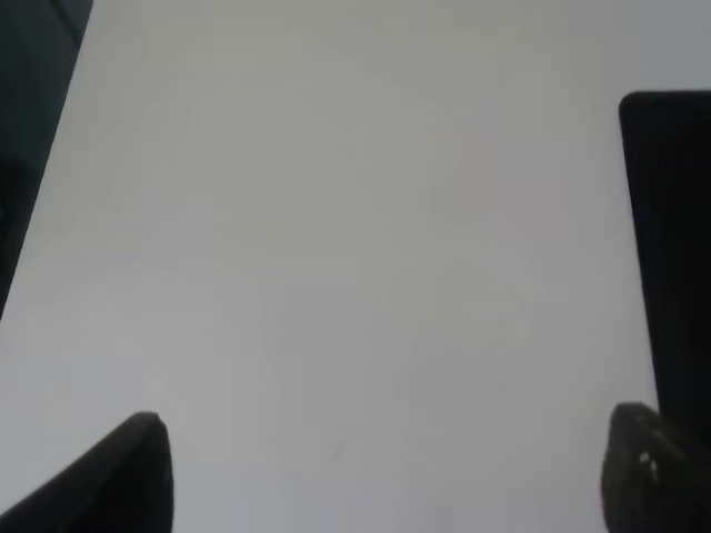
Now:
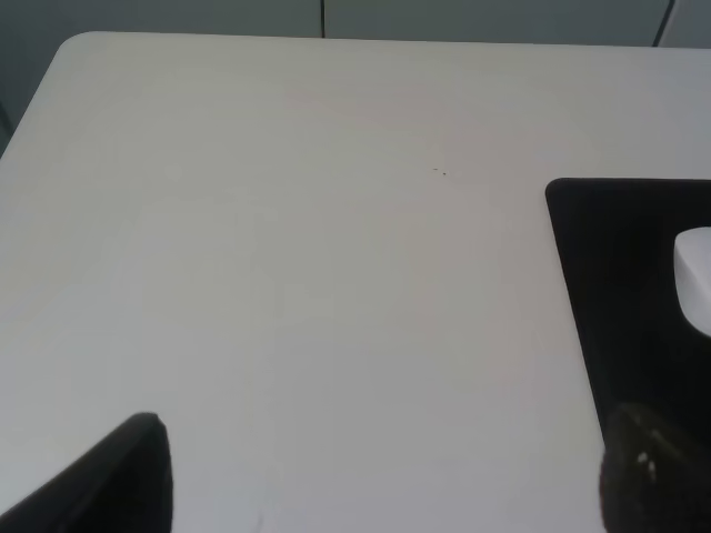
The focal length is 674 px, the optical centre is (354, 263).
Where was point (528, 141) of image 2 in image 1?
[607, 47]
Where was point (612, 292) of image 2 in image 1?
[686, 225]
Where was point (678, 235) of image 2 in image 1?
out of view
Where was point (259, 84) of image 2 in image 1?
out of view
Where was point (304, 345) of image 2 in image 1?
[376, 284]
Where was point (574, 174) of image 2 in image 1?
[656, 87]
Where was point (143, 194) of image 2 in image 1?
[213, 126]
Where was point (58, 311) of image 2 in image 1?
[147, 251]
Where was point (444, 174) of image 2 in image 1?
[516, 92]
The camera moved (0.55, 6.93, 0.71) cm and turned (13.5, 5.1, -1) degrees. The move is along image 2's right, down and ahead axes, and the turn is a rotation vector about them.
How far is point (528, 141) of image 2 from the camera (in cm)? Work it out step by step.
In image 1: (607, 47)
Lens distortion: small
Without the rotation = (607, 47) rotated by (-13.5, -5.1, 1) degrees = (533, 220)
Parallax in y = 220 − 141 = 79 px
Pixels from centre = 220 − 263 = -43 px
Depth = (focal length × move down − pixels from centre × move ahead) / parallax = (674 × 6.93 − (-43) × 0.71) / 79 = (4670.82 − (-30.53)) / 79 = 4701.35 / 79 = 59.5 cm
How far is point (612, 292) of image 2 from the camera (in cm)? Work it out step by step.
In image 1: (686, 225)
Lens distortion: small
Without the rotation = (686, 225) rotated by (-13.5, -5.1, 1) degrees = (618, 389)
Parallax in y = 389 − 292 = 97 px
Pixels from centre = 389 − 263 = 126 px
Depth = (focal length × move down − pixels from centre × move ahead) / parallax = (674 × 6.93 − 126 × 0.71) / 97 = (4670.82 − 89.46) / 97 = 4581.36 / 97 = 47.2 cm
